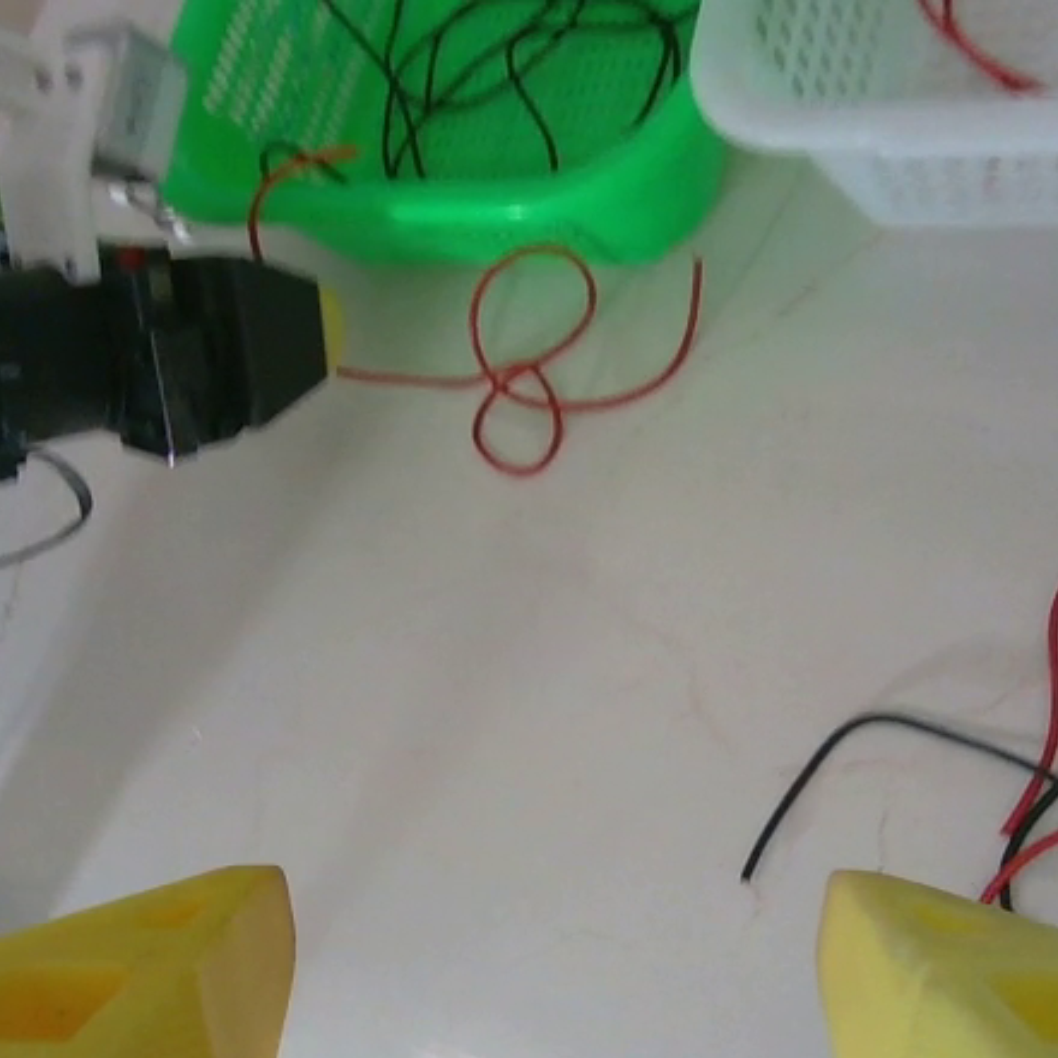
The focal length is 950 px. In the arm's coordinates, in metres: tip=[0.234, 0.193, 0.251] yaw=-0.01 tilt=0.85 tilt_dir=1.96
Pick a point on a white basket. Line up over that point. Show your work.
White basket: at (845, 82)
Spot straight below the gripper: (854, 886)
Offset right in the picture: about 0.025 m
Offset up in the picture: about 0.274 m
Picture right, in the arm's axes = (cos(yaw), sin(yaw)) = (cos(-0.01), sin(-0.01)) = (1.000, -0.010)
Picture up, in the arm's axes = (-sin(yaw), cos(yaw)) = (0.010, 1.000)
Move = offset right * picture right + offset up * picture up = 0.025 * (1.000, -0.010) + 0.274 * (0.010, 1.000) = (0.028, 0.274) m
New position = tip + move = (0.234, 0.193) + (0.028, 0.274) = (0.262, 0.467) m
Length of the move = sqrt(0.028^2 + 0.274^2) = 0.275 m
Lined up to begin with (within 0.02 m)? 0.275 >= 0.02, so no
